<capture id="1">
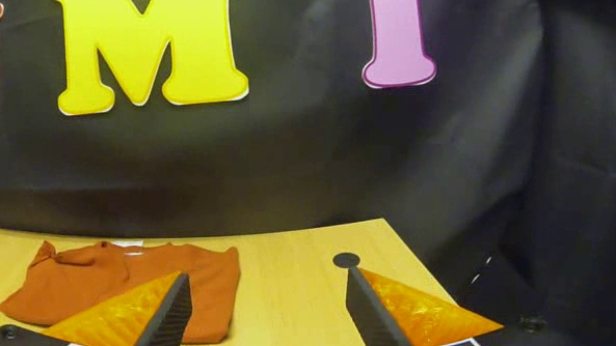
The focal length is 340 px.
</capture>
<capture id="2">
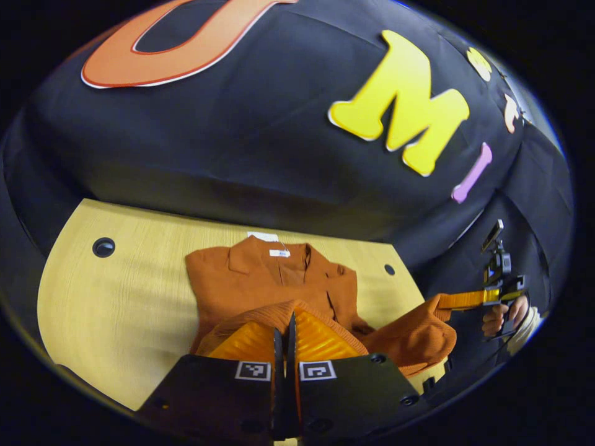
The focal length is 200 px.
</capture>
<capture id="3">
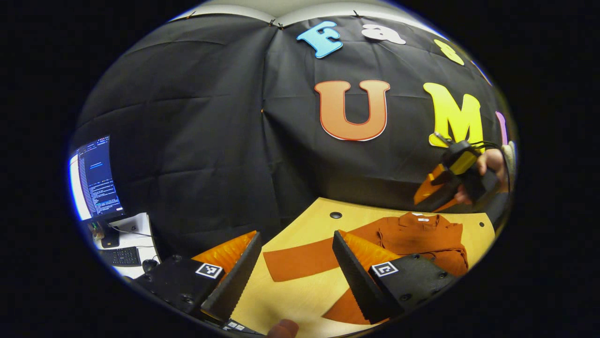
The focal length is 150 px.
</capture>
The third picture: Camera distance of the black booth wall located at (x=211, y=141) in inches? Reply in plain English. The black booth wall located at (x=211, y=141) sits about 21.4 inches away.
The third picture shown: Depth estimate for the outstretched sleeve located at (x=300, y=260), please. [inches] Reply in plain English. Close to 13.6 inches.
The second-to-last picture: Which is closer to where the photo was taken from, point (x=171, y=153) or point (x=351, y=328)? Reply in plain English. That would be point (x=171, y=153).
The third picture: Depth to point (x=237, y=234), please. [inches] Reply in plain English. Depth: 26.8 inches.
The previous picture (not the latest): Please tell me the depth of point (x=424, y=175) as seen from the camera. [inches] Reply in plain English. 16.8 inches or so.
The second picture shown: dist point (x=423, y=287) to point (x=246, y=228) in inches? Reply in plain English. About 28.7 inches, straight-line.
